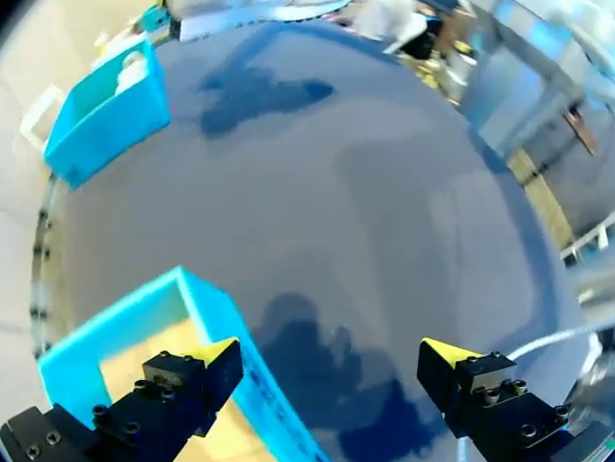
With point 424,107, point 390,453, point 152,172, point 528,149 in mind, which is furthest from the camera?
point 528,149

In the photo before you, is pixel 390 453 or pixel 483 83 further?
pixel 483 83

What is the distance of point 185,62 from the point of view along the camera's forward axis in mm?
576

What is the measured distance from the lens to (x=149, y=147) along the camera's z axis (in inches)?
16.92

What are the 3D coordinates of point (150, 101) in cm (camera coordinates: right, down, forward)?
(-32.4, -26.6, 37.8)

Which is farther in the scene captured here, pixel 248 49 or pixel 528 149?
pixel 528 149

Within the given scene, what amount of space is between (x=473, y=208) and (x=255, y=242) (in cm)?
38.8

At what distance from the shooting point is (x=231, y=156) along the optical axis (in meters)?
0.413

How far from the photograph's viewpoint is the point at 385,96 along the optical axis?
0.497m

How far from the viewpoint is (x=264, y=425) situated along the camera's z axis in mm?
152

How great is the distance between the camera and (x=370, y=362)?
11.33 inches

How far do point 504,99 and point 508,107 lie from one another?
36mm

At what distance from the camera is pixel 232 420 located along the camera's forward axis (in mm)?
248

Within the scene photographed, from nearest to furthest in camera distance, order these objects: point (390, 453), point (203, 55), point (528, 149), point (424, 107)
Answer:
point (390, 453) < point (424, 107) < point (203, 55) < point (528, 149)

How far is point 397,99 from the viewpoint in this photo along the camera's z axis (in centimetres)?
49.6

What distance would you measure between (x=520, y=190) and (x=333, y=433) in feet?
2.024

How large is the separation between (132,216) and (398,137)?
20.51 inches

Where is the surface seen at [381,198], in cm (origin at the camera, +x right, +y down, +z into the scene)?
(11.8, -5.3, 38.5)

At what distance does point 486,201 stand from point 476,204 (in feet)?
0.116

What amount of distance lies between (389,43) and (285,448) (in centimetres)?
144.7

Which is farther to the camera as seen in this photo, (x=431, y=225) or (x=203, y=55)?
(x=203, y=55)

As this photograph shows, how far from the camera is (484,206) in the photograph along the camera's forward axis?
0.388 meters

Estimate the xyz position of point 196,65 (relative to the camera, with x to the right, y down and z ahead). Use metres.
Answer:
(-0.343, -0.496, 0.563)
